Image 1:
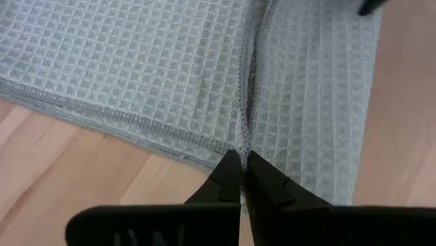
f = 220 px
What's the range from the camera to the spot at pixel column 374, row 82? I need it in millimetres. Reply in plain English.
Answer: The depth of the spot at pixel column 374, row 82 is 141 mm.
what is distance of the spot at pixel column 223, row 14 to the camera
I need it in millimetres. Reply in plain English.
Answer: As far as I can tell, the spot at pixel column 223, row 14 is 149 mm from the camera.
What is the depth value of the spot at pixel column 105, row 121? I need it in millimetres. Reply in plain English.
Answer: From where the picture was taken, the spot at pixel column 105, row 121 is about 135 mm away.
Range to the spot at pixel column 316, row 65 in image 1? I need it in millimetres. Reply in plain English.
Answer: The spot at pixel column 316, row 65 in image 1 appears at a camera distance of 140 mm.
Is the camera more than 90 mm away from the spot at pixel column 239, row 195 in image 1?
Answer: No
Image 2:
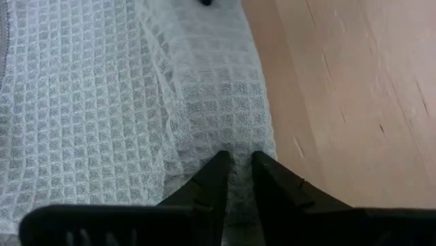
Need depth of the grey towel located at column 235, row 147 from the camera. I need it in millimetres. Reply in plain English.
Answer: The camera's distance to the grey towel located at column 235, row 147 comes out to 105 mm.
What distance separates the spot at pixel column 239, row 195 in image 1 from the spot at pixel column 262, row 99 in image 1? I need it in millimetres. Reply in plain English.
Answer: The estimated distance from the spot at pixel column 262, row 99 in image 1 to the spot at pixel column 239, row 195 in image 1 is 82 mm.
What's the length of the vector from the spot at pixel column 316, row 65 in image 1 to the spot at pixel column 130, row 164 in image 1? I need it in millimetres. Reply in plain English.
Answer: The estimated distance from the spot at pixel column 130, row 164 in image 1 to the spot at pixel column 316, row 65 in image 1 is 130 mm.
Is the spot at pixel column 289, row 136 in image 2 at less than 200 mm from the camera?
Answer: Yes
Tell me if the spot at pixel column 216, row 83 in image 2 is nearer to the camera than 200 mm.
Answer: Yes
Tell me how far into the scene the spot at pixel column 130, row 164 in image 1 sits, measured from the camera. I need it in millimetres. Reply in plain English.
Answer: The distance from the camera to the spot at pixel column 130, row 164 in image 1 is 130 mm.
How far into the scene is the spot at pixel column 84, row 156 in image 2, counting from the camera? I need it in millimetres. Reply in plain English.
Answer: The depth of the spot at pixel column 84, row 156 in image 2 is 116 mm.
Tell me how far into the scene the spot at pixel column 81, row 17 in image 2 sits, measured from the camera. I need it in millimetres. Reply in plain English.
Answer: The range from the camera to the spot at pixel column 81, row 17 in image 2 is 130 mm.
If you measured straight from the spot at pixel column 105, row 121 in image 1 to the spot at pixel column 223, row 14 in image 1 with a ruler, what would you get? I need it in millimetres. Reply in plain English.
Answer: The 3D distance between the spot at pixel column 105, row 121 in image 1 and the spot at pixel column 223, row 14 in image 1 comes to 104 mm.
